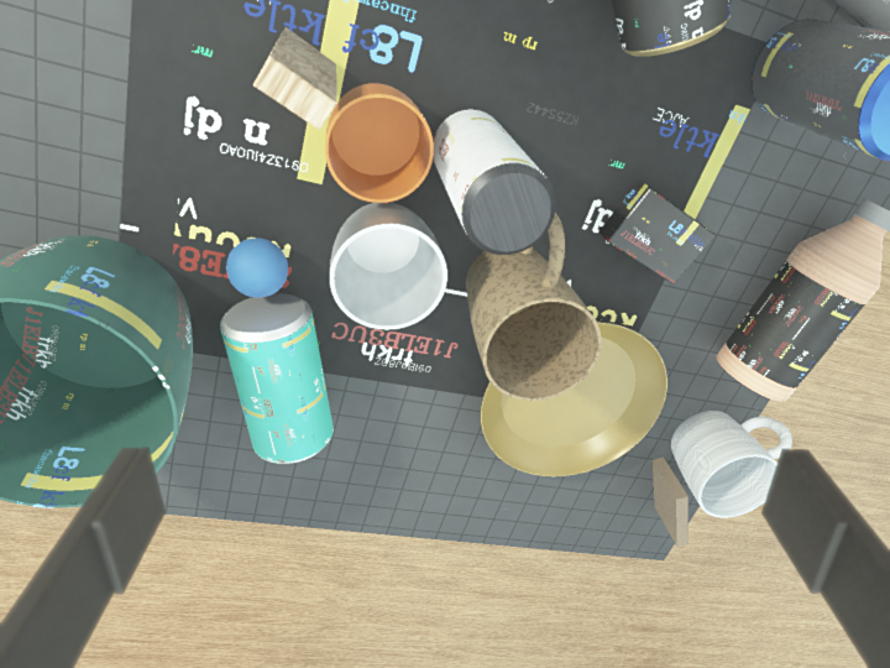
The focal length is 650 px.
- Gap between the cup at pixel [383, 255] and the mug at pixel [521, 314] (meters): 0.030 metres
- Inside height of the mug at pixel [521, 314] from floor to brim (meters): 0.105 metres
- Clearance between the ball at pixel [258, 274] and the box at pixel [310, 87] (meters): 0.112 metres
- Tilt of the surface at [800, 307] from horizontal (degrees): 51 deg
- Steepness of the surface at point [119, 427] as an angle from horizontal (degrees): 82 deg
